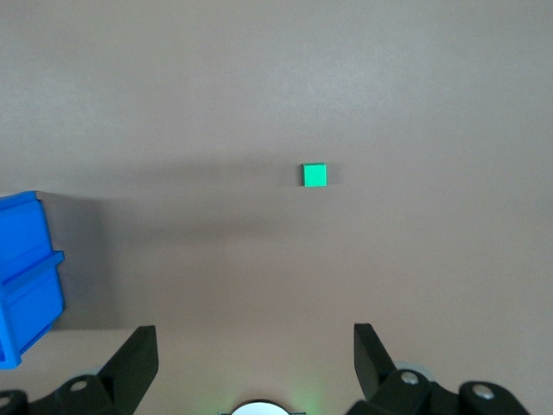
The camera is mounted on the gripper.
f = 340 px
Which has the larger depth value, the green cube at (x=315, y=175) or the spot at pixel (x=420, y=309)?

spot at pixel (x=420, y=309)

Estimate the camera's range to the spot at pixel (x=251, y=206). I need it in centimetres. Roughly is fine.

59

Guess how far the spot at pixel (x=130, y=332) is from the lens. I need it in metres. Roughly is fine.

0.66

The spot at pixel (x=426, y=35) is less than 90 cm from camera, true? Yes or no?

Yes

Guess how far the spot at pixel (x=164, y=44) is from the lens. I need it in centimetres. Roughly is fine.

52

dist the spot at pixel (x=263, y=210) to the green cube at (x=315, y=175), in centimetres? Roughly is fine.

12

